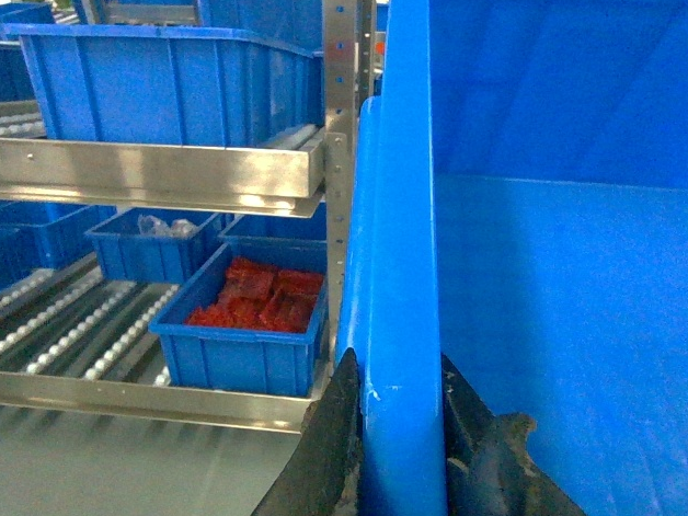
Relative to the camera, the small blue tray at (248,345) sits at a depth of 92 centimetres.
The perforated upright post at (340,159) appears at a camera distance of 72 centimetres.
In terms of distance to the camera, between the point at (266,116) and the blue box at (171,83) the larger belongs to the point at (266,116).
